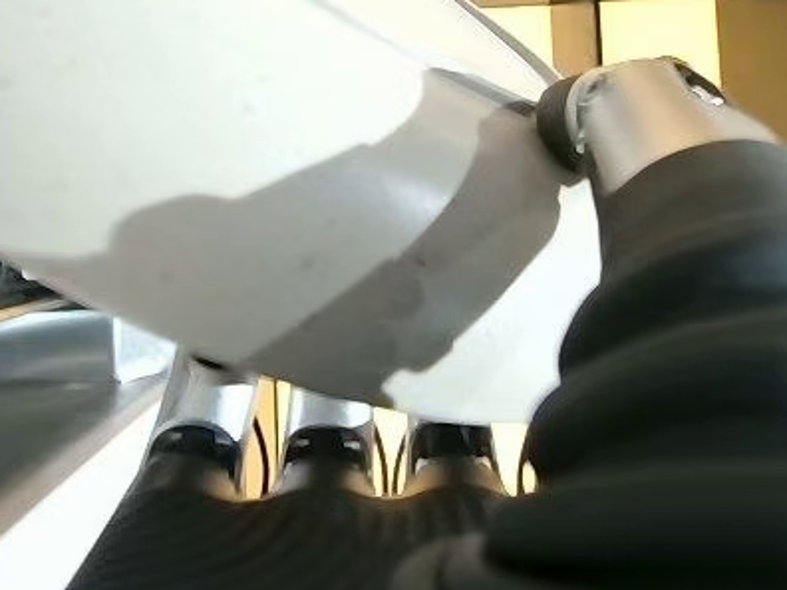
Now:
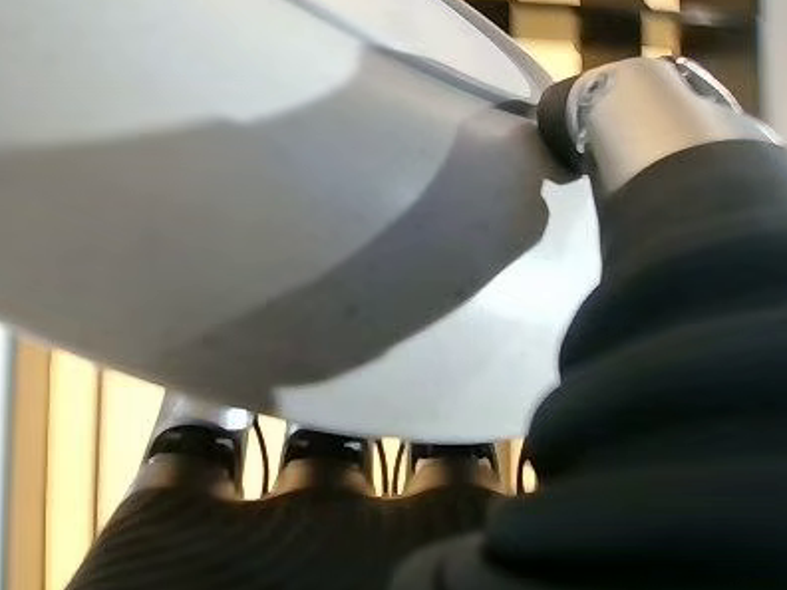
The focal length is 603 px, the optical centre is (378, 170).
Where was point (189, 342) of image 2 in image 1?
moved
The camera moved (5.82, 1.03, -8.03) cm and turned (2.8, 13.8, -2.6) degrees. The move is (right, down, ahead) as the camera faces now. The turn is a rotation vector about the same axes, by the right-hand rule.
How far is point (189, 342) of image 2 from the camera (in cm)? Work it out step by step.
In image 1: it moved, so can't triangulate
Depth ≈ 7.6 cm
